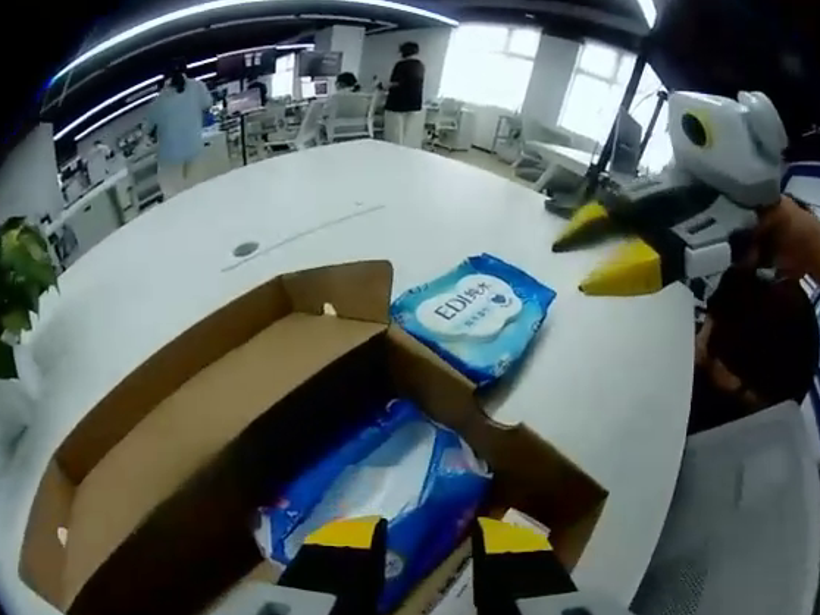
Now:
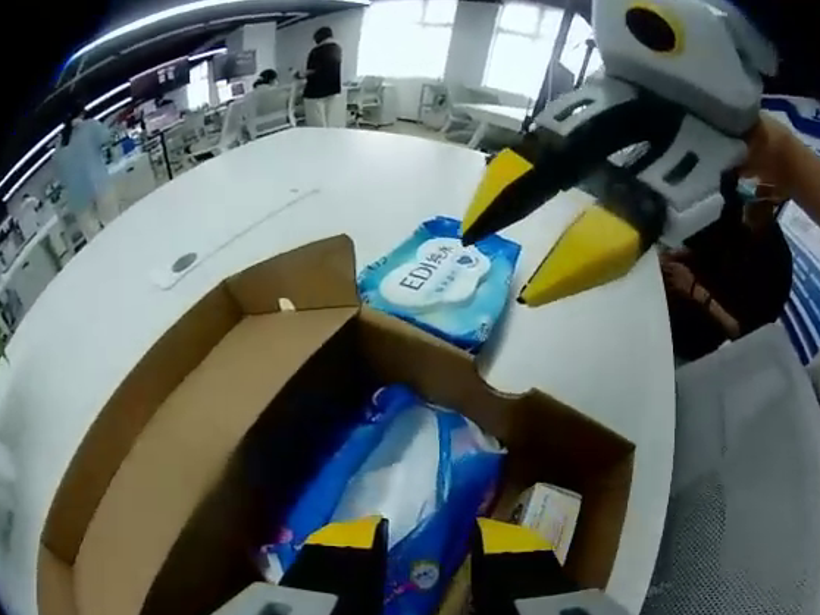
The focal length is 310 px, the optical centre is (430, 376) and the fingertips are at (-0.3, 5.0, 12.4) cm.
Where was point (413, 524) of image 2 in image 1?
[392, 519]
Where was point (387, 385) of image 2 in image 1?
[400, 397]
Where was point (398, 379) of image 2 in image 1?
[411, 394]
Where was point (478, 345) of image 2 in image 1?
[494, 379]
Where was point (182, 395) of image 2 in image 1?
[221, 366]
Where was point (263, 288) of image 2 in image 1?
[313, 291]
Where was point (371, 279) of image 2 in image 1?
[409, 302]
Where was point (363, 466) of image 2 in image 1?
[362, 461]
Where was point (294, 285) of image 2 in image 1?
[340, 295]
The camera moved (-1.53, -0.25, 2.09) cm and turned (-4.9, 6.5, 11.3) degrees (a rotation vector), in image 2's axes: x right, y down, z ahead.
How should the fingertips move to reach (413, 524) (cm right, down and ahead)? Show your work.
In image 1: (392, 519)
Lens distortion: small
Corrected for the turn = (392, 519) rotated by (4.9, -6.5, -11.3) degrees = (384, 498)
Shift in x = 384 - 413 = -29 px
Pixels from centre = 384 - 430 = -46 px
Depth = (focal length * move right - pixels from centre * move ahead) / shift = (310 * (-1.53) - (-46) * 2.09) / (-29) = (-474.3 - (-96.14)) / (-29) = -378.16 / (-29) = 13.0 cm
Right of the camera ~ -0.8 cm
Down from the camera ~ 6.7 cm
From the fingertips = (right, down, depth) - fingertips = (-0.8, 6.7, 13.0) - (-0.3, 5.0, 12.4) = (-0.5, 1.7, 0.6) cm
Would the fingertips close on that exact spot? maybe
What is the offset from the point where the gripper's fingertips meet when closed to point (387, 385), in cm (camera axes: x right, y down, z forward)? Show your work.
In image 1: (400, 397)
Lens distortion: small
Corrected for the turn = (400, 397) rotated by (4.9, -6.5, -11.3) degrees = (366, 380)
Shift in x = 366 - 387 = -21 px
Pixels from centre = 366 - 430 = -64 px
Depth = (focal length * move right - pixels from centre * move ahead) / shift = (310 * (-1.53) - (-64) * 2.09) / (-21) = (-474.3 - (-133.76)) / (-21) = -340.54 / (-21) = 16.2 cm
Right of the camera = (x - centre x) * depth / focal length = (387 - 430) * 16.2 / 310 = -2.2 cm
Down from the camera = (y - centre y) * depth / focal length = (385 - 376) * 16.2 / 310 = 0.5 cm
From the fingertips = (right, down, depth) - fingertips = (-2.2, 0.5, 16.2) - (-0.3, 5.0, 12.4) = (-1.9, -4.5, 3.8) cm
Would the fingertips close on that exact spot? no
